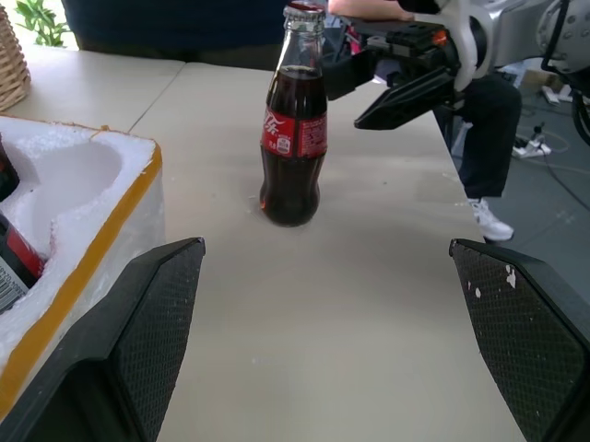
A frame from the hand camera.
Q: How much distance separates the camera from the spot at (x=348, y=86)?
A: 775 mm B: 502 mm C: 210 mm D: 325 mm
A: D
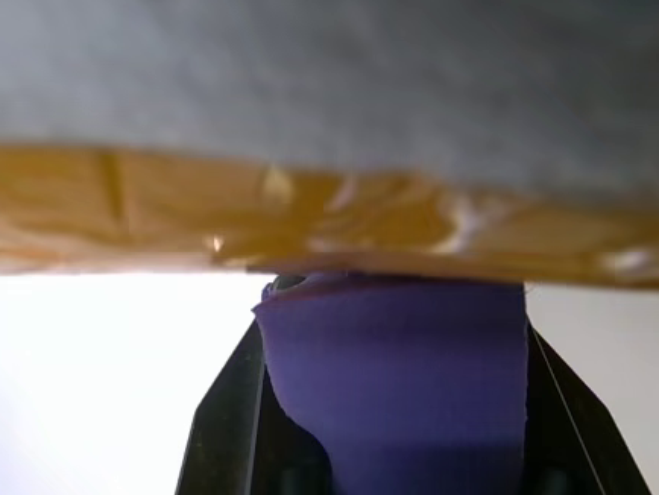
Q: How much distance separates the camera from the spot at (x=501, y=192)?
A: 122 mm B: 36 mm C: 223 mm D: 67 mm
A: D
